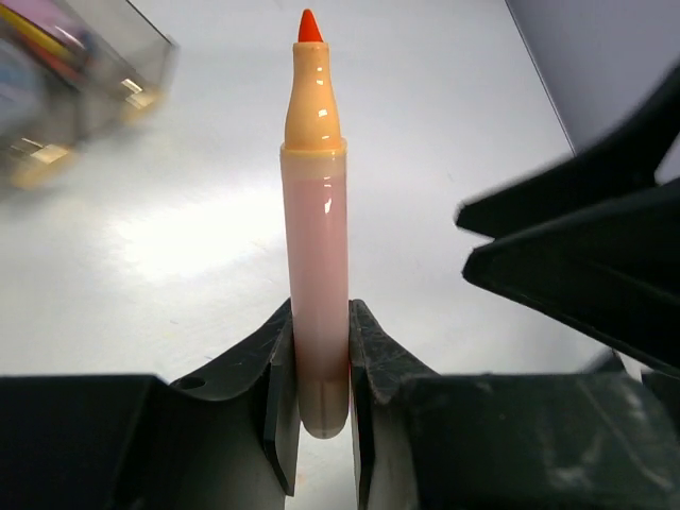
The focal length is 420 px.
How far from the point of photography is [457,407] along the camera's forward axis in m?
0.033

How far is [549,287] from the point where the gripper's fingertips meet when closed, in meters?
0.081

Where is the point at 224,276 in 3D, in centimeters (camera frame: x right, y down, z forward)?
(-9.5, 1.3, 33.3)

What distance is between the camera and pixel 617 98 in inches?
25.61

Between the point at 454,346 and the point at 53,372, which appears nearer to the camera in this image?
the point at 53,372

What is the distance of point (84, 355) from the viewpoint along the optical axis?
0.271m

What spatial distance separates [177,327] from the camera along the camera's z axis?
1.001 ft

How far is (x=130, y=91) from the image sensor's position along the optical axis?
11.50 inches

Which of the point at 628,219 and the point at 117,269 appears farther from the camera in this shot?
the point at 117,269

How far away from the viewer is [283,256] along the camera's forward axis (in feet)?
1.192

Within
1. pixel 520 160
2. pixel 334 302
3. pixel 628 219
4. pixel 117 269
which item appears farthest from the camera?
pixel 520 160

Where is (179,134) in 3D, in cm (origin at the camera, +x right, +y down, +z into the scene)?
(-13.7, -10.6, 34.6)

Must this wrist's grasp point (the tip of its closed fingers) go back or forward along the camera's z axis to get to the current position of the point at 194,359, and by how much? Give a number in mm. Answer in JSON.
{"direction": "forward", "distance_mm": 155}

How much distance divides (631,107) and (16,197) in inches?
30.81

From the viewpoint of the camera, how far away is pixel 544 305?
15.5 centimetres

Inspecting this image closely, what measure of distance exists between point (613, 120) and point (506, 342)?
44.6cm

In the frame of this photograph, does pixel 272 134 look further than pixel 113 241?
Yes

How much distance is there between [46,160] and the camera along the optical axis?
25.5 cm

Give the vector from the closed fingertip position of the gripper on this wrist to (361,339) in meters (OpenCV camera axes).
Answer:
(0.010, 0.003, -0.048)

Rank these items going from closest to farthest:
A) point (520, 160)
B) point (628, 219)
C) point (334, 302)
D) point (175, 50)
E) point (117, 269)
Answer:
point (334, 302) → point (628, 219) → point (117, 269) → point (175, 50) → point (520, 160)

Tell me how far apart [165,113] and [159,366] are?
0.677ft

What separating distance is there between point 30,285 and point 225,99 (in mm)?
220

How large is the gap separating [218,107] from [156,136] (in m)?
0.064

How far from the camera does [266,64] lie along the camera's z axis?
413mm

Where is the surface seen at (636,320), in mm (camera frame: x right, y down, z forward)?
(103, 21, 144)

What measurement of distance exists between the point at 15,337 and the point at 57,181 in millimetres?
110

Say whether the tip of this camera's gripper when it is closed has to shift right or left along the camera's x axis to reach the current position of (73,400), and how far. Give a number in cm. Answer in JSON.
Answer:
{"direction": "left", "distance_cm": 1.6}
